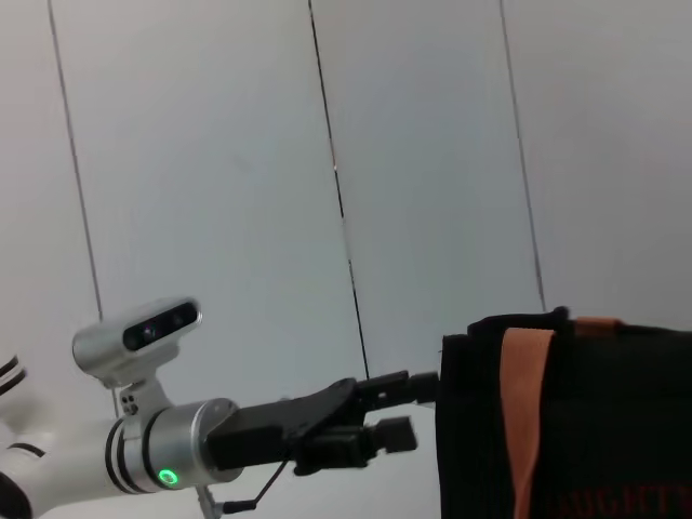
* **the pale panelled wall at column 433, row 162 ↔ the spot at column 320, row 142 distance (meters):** 0.25
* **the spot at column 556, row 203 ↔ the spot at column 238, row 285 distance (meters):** 0.48
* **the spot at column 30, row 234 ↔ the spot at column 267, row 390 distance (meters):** 0.40
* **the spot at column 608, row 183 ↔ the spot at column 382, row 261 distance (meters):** 0.42
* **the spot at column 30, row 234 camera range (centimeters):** 84
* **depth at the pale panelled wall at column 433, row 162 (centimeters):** 88
